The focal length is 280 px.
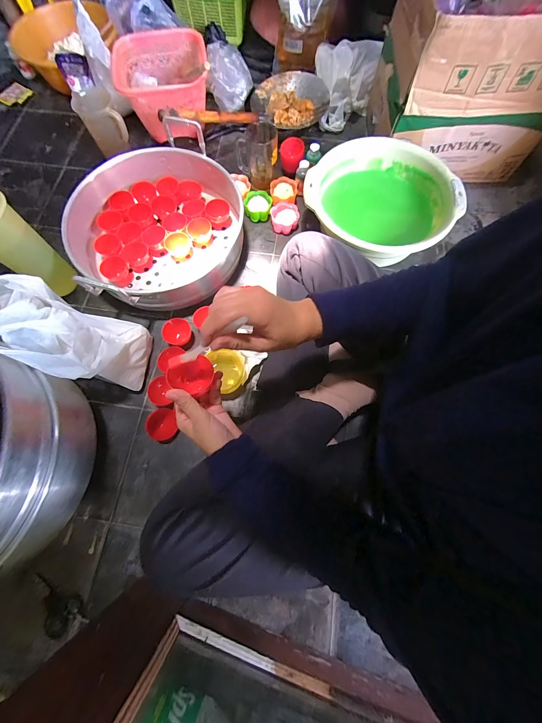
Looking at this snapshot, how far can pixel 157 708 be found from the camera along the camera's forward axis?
1.124ft

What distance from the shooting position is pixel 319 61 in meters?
0.743

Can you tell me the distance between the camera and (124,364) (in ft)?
1.712

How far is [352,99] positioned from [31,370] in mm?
969

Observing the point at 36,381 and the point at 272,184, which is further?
the point at 272,184

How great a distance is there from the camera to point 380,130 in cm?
65.4

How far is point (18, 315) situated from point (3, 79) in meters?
0.949

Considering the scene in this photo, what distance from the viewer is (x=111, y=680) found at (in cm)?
27.4

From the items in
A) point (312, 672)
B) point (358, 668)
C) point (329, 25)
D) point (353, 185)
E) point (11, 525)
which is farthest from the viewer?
point (329, 25)

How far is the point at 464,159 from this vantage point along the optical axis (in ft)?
2.119

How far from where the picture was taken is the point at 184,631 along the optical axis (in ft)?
1.225

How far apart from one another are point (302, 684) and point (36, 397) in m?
0.522

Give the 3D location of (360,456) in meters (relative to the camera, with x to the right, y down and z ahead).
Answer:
(0.132, 0.140, 0.409)

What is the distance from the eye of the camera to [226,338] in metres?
0.272

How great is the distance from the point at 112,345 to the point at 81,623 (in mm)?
425

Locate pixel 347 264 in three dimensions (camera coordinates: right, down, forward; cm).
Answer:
(13.2, -16.8, 48.2)

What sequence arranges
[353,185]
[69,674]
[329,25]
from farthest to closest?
1. [329,25]
2. [353,185]
3. [69,674]

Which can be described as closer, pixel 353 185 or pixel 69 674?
pixel 69 674

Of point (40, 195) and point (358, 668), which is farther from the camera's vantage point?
point (40, 195)

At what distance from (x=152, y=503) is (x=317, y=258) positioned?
51.9 cm

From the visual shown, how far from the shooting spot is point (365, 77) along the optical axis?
2.367 ft

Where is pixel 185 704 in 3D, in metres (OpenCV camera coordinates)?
(-0.110, 0.445, 0.361)

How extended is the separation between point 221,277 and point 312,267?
0.715 feet
